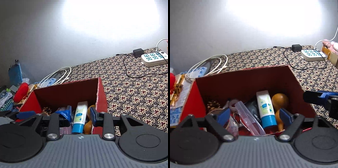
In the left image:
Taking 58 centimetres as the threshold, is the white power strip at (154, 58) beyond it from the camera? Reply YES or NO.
NO
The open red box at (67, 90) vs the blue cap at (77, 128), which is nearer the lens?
blue cap
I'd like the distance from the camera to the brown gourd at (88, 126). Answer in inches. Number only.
10.4
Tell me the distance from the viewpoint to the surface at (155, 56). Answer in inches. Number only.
15.5
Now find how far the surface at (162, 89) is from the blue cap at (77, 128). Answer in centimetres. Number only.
34.0
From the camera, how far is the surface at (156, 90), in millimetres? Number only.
296
